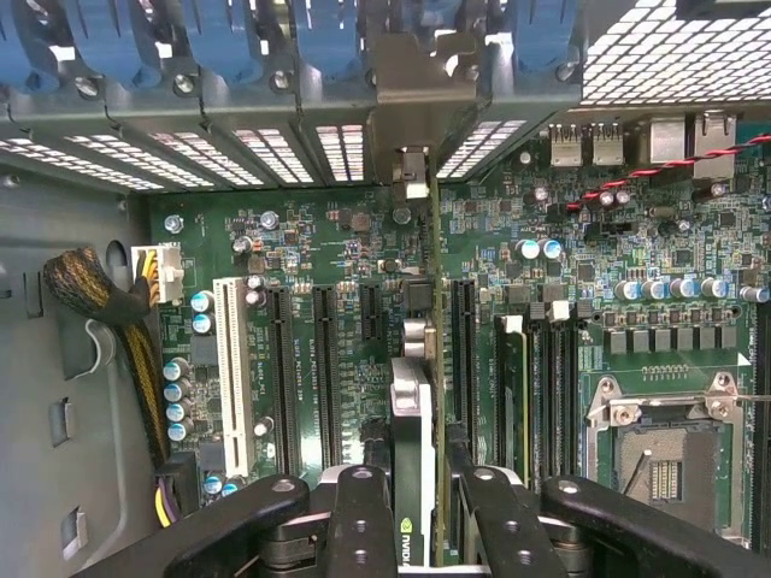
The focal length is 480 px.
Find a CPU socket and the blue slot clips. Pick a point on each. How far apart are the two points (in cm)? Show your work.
CPU socket: at (663, 464), depth ≈ 22.2 cm
Blue slot clips: at (327, 36), depth ≈ 8.8 cm
Offset across the image ≈ 19.2 cm
Depth offset = 22.2 − 8.8 = 13.4 cm
Straight-line distance = √(offset across the image² + depth offset²) = √(19.2² + 13.4²) = 23.4 cm
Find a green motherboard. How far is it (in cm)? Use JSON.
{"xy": [336, 240], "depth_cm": 21.2}
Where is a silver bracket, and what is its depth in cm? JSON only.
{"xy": [411, 84], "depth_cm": 10.0}
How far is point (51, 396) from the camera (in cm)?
15.0
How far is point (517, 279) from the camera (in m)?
0.215
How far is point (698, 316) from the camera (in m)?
0.218
